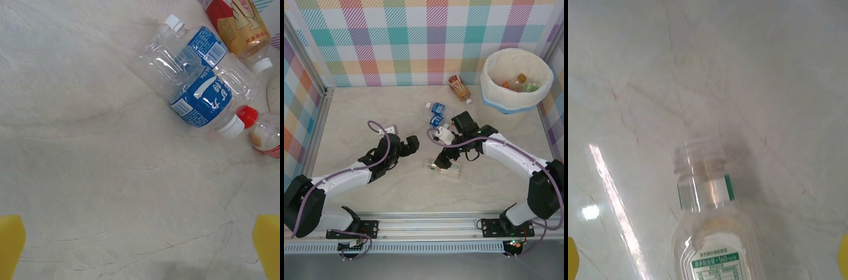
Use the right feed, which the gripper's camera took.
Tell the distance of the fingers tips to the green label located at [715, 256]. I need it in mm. Looks like 71mm.
